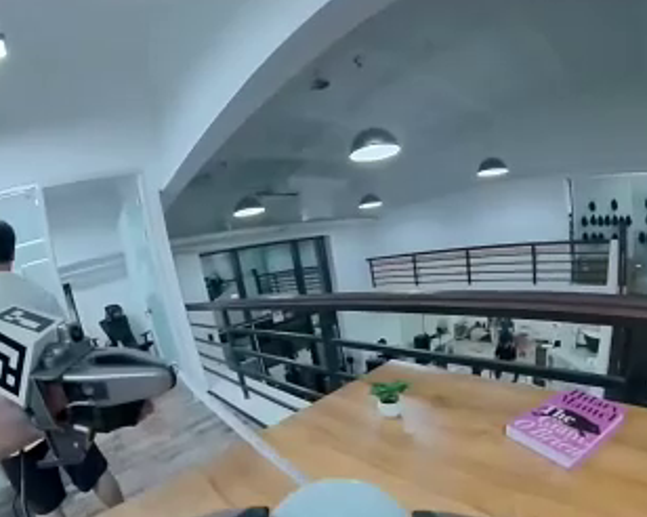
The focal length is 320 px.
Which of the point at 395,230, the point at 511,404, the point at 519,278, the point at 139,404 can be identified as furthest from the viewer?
the point at 395,230

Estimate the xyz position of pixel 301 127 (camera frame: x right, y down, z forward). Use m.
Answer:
(-0.357, -2.107, 5.179)

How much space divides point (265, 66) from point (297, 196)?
435.4 centimetres

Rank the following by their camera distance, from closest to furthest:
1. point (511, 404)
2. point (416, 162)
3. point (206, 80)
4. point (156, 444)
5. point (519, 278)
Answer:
point (511, 404), point (206, 80), point (156, 444), point (519, 278), point (416, 162)

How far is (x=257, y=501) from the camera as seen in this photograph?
468 millimetres

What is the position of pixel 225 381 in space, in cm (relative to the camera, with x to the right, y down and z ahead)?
(-104.4, 123.8, 307.5)

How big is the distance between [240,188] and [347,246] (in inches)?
129.17

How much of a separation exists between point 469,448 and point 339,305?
37.07 inches

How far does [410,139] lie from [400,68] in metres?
2.409

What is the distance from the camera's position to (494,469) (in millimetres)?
432

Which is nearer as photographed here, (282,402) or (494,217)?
(282,402)

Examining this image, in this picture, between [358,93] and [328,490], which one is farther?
[358,93]

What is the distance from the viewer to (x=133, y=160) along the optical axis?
2.861 metres

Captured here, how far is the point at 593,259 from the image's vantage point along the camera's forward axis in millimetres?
5145

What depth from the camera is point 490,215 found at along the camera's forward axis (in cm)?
623.3

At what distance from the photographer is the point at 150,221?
287.9cm

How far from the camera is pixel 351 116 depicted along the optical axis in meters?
5.081

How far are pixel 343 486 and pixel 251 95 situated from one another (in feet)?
6.574

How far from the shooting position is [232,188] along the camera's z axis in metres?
5.894

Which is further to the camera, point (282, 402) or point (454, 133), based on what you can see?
point (454, 133)

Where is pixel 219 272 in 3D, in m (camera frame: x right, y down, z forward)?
(-2.137, 0.227, 6.505)

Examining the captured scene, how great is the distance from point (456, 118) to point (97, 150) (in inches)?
206.86

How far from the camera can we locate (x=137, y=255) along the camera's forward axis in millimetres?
3287
